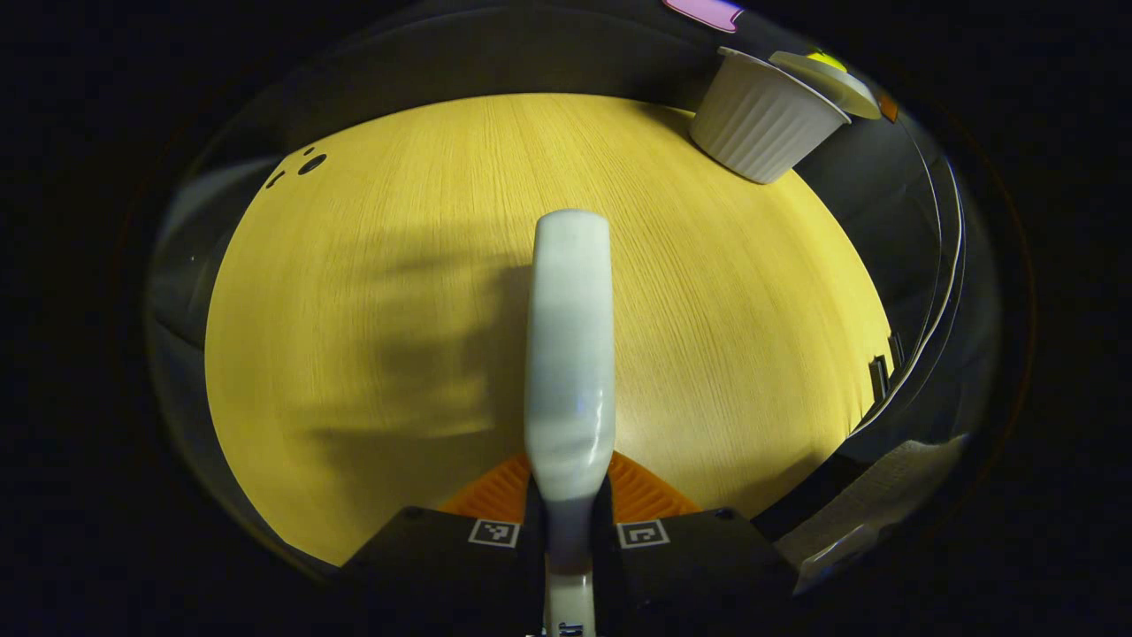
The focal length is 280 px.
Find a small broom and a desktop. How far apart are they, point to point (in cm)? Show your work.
Small broom: pixel (570, 345), depth ≈ 10.6 cm
Desktop: pixel (371, 291), depth ≈ 17.3 cm
Difference across the image ≈ 15.0 cm
Depth difference = 17.3 - 10.6 = 6.7 cm
Distance = √(difference across the image² + depth difference²) = √(15.0² + 6.7²) = 16.4 cm
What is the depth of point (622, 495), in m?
0.089
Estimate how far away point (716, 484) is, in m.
0.160
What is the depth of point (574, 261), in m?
0.116
